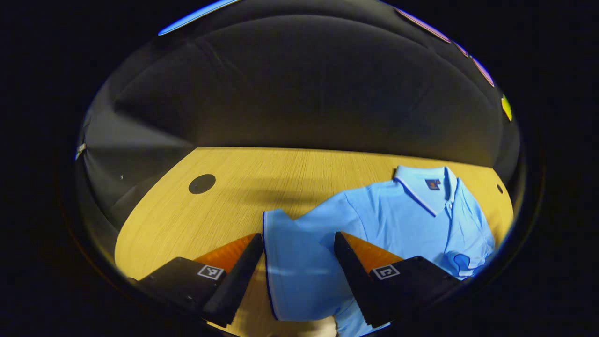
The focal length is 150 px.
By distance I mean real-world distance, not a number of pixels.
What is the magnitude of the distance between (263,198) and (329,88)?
178mm

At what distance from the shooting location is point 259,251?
0.117m

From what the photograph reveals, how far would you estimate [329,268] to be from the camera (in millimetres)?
110

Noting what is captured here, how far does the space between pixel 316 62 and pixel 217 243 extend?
0.822 feet

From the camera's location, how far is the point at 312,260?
11.7cm

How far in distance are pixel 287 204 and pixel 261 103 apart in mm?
160

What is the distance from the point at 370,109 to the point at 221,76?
0.707ft

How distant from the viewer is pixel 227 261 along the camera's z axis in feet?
0.257

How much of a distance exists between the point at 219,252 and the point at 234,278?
3.7cm

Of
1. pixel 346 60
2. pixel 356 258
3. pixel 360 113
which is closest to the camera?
pixel 356 258

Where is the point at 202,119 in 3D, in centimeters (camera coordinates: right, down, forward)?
(-17.9, -10.6, 21.3)

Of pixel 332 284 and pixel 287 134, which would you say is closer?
pixel 332 284

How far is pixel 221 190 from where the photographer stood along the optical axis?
0.610ft

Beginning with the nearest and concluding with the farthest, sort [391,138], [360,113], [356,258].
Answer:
1. [356,258]
2. [360,113]
3. [391,138]

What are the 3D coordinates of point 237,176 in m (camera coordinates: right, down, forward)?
(-0.096, 0.009, 0.209)

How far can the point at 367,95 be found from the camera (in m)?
0.165

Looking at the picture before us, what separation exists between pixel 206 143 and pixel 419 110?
412mm

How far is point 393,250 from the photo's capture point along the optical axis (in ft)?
0.409

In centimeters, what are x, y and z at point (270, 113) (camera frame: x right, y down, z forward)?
(-4.8, -9.8, 20.9)

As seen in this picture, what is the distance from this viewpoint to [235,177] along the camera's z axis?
0.207 meters

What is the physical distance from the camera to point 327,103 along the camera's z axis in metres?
0.186

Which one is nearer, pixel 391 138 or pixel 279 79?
pixel 279 79

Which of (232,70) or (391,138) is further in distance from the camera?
(391,138)
